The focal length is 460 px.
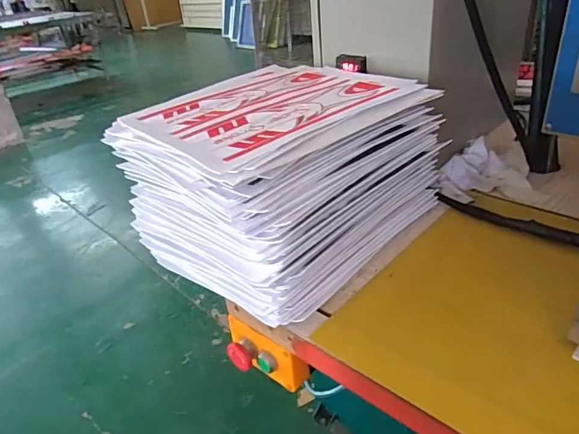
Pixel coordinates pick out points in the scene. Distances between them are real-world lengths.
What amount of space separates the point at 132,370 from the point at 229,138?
1.258m

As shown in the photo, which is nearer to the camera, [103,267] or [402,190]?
[402,190]

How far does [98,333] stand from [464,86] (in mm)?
1481

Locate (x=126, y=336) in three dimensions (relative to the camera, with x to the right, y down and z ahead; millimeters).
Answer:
(-592, 435, 1647)

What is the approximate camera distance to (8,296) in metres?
1.903

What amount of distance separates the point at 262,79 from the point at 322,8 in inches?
6.09

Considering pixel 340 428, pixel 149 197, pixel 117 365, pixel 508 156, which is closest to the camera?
pixel 149 197

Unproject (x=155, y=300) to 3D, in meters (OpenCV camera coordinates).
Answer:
(-0.539, 0.333, 1.823)

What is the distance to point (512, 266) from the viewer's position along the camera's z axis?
0.550m

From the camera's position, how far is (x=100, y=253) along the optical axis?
2.191 meters

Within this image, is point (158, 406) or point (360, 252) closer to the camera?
point (360, 252)

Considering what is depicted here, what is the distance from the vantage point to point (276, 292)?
467mm

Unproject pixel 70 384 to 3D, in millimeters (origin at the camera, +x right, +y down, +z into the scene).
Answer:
(-703, 537, 1459)

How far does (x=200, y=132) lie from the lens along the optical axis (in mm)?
511

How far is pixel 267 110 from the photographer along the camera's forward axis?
0.550 m

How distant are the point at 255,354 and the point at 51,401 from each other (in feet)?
3.755

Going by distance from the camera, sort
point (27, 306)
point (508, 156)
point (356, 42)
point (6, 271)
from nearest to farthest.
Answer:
point (356, 42) < point (508, 156) < point (27, 306) < point (6, 271)

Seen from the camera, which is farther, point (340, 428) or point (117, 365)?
point (117, 365)

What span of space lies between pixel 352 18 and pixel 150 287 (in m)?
1.511

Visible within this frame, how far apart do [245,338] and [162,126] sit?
284mm

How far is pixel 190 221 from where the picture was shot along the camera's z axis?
50.1 centimetres

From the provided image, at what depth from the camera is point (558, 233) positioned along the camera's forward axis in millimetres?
573

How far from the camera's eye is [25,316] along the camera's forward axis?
1761 mm
